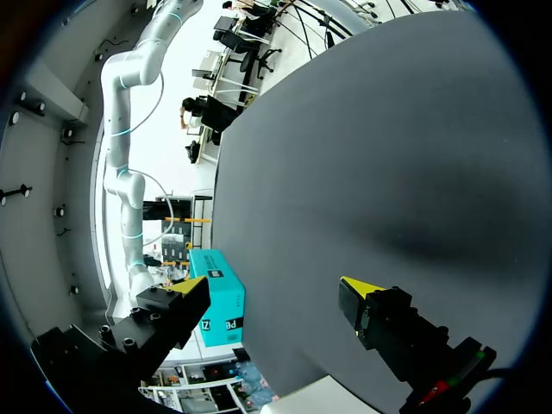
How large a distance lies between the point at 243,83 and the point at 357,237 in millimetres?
3955

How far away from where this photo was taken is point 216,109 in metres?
2.030

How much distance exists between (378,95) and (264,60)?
10.171 feet

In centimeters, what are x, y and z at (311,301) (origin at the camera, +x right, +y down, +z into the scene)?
(7.1, 17.0, 31.0)

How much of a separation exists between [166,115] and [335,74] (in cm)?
340.5

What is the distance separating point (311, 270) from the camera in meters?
0.318

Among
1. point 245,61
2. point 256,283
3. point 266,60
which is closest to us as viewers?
point 256,283

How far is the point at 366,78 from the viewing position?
216 millimetres

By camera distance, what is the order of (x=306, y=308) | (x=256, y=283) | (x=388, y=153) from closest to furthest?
(x=388, y=153) → (x=306, y=308) → (x=256, y=283)

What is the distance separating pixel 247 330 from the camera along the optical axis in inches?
22.05

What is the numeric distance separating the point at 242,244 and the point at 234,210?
0.165 metres

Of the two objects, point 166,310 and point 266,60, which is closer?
point 166,310

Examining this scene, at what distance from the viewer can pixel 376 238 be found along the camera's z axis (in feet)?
0.704

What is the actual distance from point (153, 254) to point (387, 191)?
3638 mm

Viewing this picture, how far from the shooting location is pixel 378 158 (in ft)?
0.706

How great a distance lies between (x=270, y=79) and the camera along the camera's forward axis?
223.7 centimetres

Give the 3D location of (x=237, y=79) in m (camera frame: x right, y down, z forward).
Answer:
(-0.754, -2.726, 2.991)

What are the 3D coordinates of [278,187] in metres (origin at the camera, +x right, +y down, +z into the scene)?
(0.010, -0.058, 0.437)

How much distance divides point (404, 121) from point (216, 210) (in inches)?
38.71

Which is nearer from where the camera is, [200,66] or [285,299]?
[285,299]

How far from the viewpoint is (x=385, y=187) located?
0.206 meters

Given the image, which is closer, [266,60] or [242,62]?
[242,62]

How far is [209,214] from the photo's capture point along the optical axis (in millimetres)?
3223
